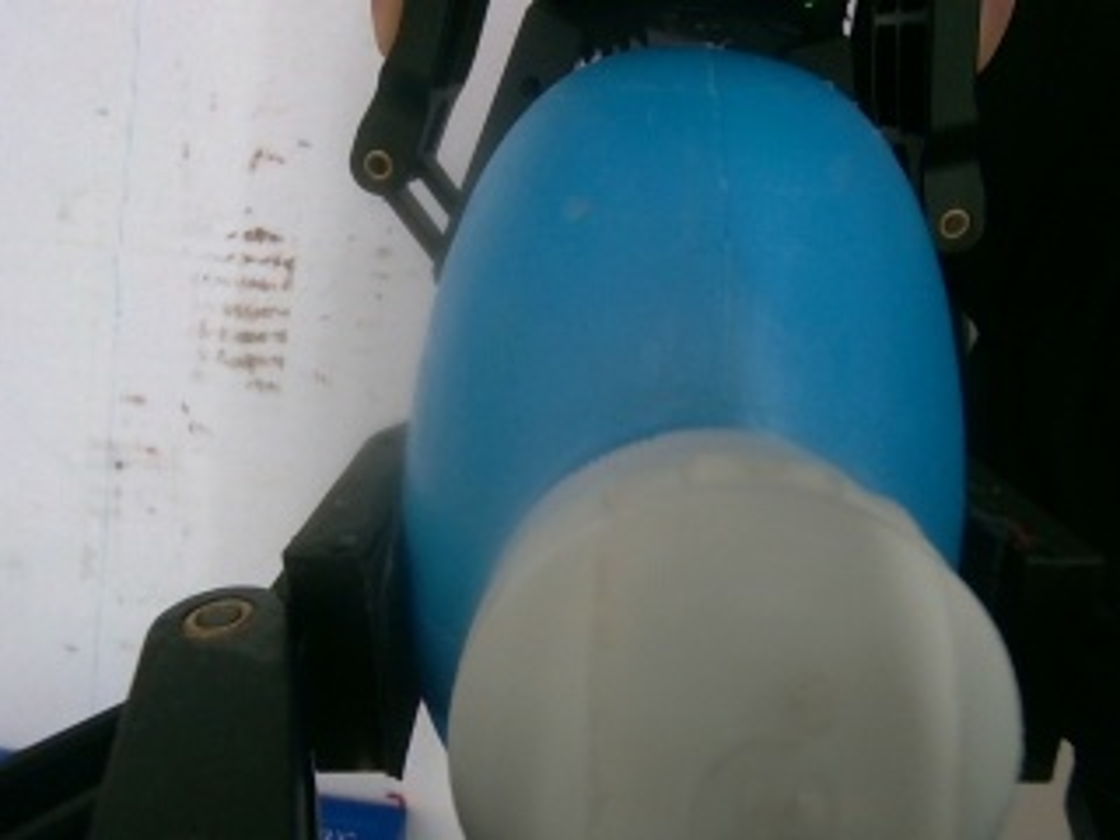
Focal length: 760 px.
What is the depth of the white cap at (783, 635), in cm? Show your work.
True span: about 3.7 cm
Edges: (470, 635), (995, 635)
Span in the image = 995 - 470 = 525 px
Distance = focal length * true span / span in the image = 760 * 3.7 / 525 = 5.4 cm
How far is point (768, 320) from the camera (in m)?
0.063
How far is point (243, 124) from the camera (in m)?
0.328
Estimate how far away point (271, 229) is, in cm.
33.4
